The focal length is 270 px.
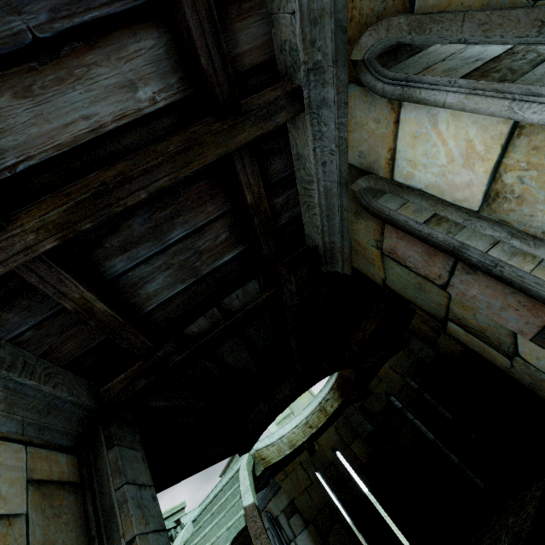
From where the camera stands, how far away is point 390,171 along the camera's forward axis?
2064 millimetres

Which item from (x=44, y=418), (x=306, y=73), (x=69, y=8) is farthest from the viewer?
(x=44, y=418)

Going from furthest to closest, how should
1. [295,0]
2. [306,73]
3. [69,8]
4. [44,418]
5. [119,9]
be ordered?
[44,418] → [306,73] → [295,0] → [119,9] → [69,8]

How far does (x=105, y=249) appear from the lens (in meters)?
2.15

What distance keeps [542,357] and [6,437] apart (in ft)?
12.3

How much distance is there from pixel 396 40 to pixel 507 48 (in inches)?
23.9

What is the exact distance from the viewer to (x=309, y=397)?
1058 cm

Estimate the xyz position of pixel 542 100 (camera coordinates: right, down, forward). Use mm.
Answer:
(1163, -738, 1172)

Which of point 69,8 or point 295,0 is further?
point 295,0

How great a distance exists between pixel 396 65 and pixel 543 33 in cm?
77

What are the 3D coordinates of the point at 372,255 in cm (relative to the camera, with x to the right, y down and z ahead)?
(107, -18, 291)

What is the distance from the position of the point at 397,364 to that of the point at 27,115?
33.2 ft

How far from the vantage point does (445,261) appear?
6.95 ft

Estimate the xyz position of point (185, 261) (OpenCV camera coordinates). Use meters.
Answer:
(-0.85, -0.11, 2.64)

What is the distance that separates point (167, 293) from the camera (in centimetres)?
273

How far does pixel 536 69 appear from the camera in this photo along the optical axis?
1.28 metres

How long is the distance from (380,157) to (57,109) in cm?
212

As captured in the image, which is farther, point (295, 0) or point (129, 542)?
point (129, 542)

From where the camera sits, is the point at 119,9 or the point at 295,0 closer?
the point at 119,9

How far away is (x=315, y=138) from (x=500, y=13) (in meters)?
1.36

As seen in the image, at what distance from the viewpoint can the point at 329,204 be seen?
2.84 meters

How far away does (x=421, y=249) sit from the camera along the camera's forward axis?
2.25 meters

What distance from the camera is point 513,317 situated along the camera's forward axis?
6.29ft
